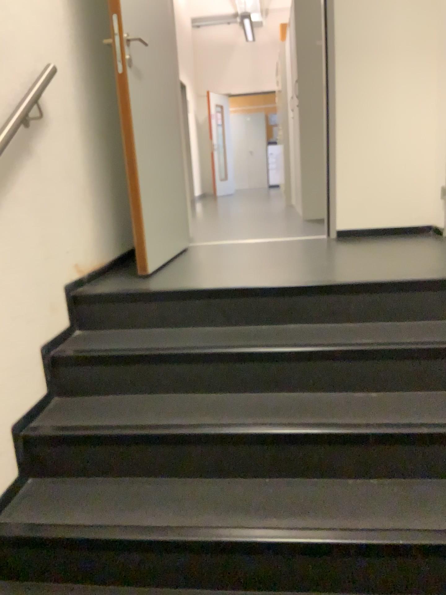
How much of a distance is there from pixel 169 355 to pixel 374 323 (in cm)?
79

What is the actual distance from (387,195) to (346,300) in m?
1.33

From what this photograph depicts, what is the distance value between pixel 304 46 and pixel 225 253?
2.33m

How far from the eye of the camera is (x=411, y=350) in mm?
1755

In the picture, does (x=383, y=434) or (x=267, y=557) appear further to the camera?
(x=383, y=434)

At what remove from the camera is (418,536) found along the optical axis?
1309 millimetres

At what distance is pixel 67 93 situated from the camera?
7.09 ft

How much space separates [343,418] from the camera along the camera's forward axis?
160 centimetres

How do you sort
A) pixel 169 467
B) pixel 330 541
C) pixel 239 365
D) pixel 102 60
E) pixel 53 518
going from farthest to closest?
pixel 102 60 > pixel 239 365 > pixel 169 467 > pixel 53 518 > pixel 330 541

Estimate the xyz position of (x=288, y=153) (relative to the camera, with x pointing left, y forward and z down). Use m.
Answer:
(-0.60, 4.55, -1.25)

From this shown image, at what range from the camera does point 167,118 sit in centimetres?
271

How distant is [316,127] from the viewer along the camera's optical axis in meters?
4.20

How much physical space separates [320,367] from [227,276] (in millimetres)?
671

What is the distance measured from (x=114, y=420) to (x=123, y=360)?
0.80 ft

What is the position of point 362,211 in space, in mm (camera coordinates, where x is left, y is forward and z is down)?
(-865, 3086, -489)

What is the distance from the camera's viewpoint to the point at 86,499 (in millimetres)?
1535

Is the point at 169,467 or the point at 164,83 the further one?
the point at 164,83

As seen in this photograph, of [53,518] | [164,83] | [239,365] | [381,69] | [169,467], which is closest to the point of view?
[53,518]

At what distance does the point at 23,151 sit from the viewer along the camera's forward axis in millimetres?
1753

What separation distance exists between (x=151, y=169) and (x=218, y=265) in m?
0.58

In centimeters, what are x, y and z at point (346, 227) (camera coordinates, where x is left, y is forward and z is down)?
(-77, 312, -39)

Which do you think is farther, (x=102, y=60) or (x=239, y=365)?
(x=102, y=60)

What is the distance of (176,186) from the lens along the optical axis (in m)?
2.81
